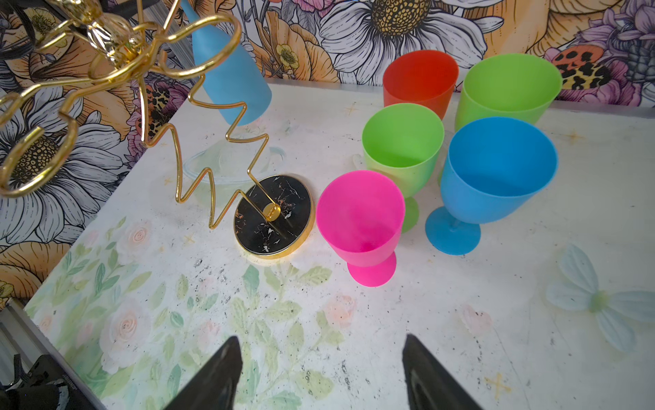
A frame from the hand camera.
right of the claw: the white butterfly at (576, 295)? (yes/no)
yes
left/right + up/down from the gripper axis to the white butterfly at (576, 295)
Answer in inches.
Go 12.5 inches to the right and 4.7 inches down.
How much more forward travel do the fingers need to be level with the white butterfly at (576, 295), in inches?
Estimated 5.8 inches.
